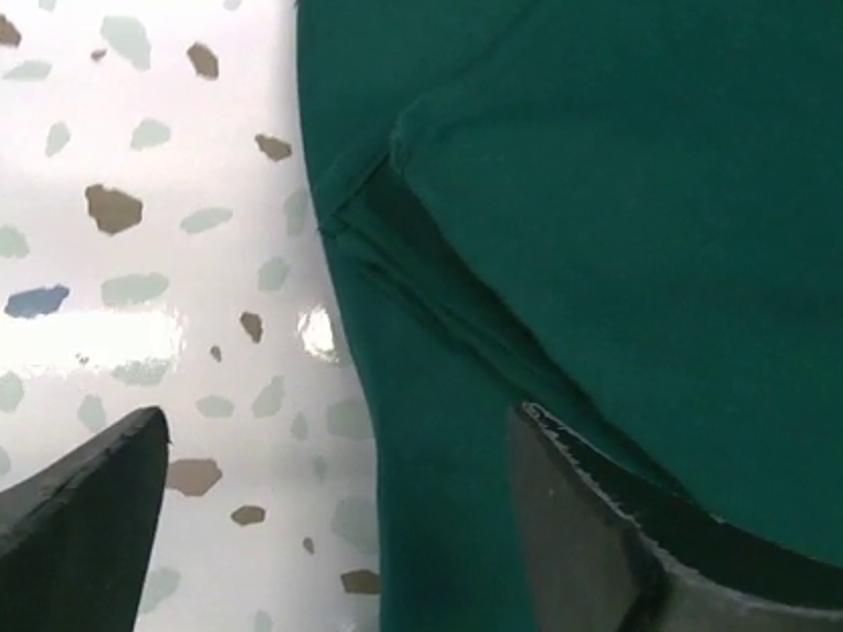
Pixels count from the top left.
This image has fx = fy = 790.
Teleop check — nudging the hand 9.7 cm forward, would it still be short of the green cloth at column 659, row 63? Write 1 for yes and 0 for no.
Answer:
1
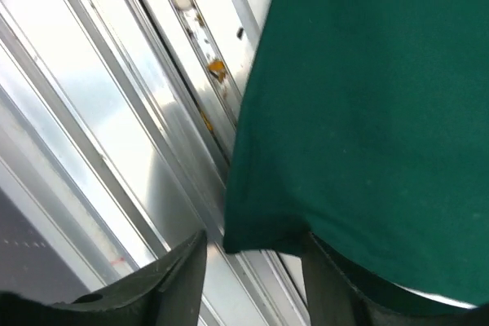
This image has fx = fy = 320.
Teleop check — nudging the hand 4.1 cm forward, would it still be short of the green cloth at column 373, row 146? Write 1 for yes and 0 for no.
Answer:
0
